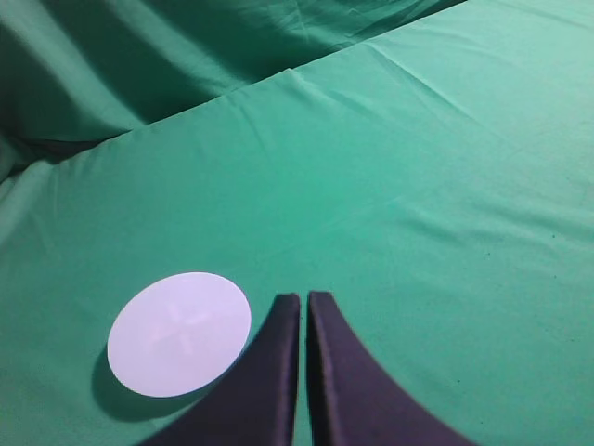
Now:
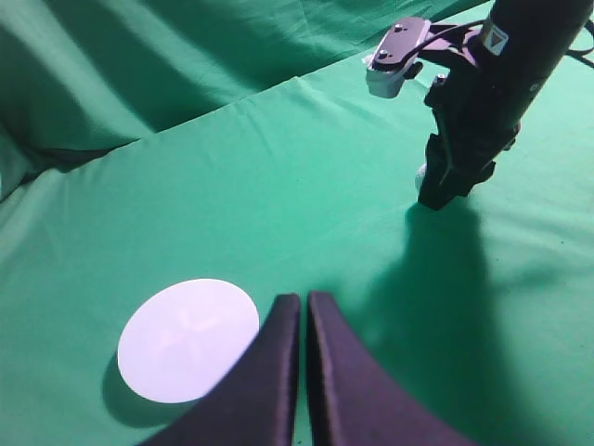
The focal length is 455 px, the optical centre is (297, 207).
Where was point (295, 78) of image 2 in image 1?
[288, 70]
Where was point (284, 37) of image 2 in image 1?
[277, 28]
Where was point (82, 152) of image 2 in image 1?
[72, 144]
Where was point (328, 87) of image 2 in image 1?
[320, 79]
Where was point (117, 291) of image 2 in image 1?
[107, 284]
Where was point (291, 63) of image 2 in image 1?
[284, 55]
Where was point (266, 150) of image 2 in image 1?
[259, 143]
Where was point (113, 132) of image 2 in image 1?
[104, 123]
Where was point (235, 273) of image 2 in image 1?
[227, 267]
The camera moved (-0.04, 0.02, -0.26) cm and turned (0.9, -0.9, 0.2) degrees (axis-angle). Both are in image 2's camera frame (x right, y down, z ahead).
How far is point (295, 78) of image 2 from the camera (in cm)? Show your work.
In image 1: (288, 70)
Lens distortion: small
Corrected for the turn = (288, 70) rotated by (-0.9, 0.9, -0.2) degrees = (295, 78)
Disparity in x = 295 - 295 = 0 px, too small to triangulate
Depth ~ 72.3 cm
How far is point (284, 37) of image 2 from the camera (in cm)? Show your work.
In image 1: (277, 28)
Lens distortion: small
Corrected for the turn = (277, 28) rotated by (-0.9, 0.9, -0.2) degrees = (284, 36)
Disparity in y = 36 - 37 = -1 px, too small to triangulate
Depth ~ 71.8 cm
